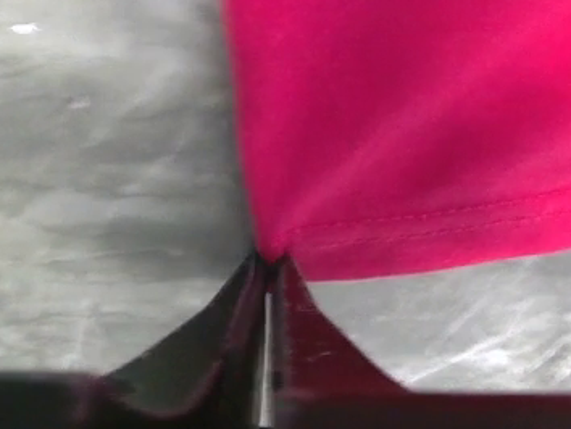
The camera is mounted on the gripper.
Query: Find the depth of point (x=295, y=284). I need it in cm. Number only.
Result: 12.3
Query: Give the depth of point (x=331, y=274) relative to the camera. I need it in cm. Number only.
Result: 15.3
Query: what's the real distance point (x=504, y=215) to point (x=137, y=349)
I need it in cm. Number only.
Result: 10.0
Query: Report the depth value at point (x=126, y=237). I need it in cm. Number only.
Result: 13.8
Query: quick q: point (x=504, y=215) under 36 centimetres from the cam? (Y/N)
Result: Y
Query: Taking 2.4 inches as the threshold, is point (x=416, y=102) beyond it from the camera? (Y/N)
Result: Y
